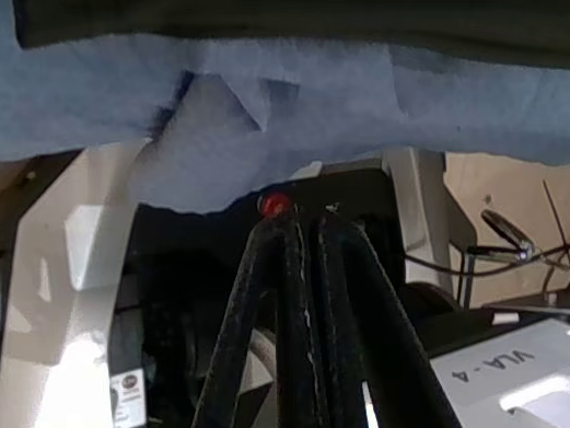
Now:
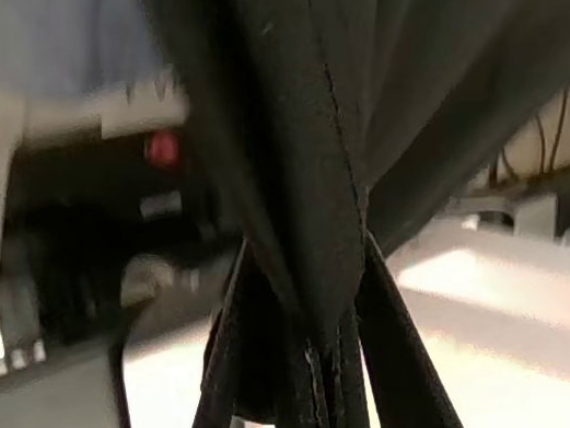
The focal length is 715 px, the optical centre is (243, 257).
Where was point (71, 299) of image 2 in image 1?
[173, 335]
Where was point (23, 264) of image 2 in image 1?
[135, 298]
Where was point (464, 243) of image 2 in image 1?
[568, 362]
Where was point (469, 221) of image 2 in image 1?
out of view
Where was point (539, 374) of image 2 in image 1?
out of view
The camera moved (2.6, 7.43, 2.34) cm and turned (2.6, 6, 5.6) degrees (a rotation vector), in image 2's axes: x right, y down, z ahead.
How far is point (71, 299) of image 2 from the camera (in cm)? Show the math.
Same point in image 1: (173, 335)
Lens distortion: small
Corrected for the turn = (173, 335) rotated by (-2.6, -6, -5.6) degrees = (106, 380)
Parallax in y = 380 - 299 = 81 px
Pixels from centre = 380 - 257 = 123 px
Depth = (focal length × move down - pixels from centre × move ahead) / parallax = (715 × 7.43 - 123 × 2.34) / 81 = (5312.45 - 287.82) / 81 = 5024.63 / 81 = 62.0 cm
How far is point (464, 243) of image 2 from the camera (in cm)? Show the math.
Same point in image 1: (568, 362)
Lens distortion: small
Corrected for the turn = (568, 362) rotated by (-2.6, -6, -5.6) degrees = (493, 363)
Parallax in y = 363 - 243 = 120 px
Pixels from centre = 363 - 257 = 106 px
Depth = (focal length × move down - pixels from centre × move ahead) / parallax = (715 × 7.43 - 106 × 2.34) / 120 = (5312.45 - 248.04) / 120 = 5064.41 / 120 = 42.2 cm
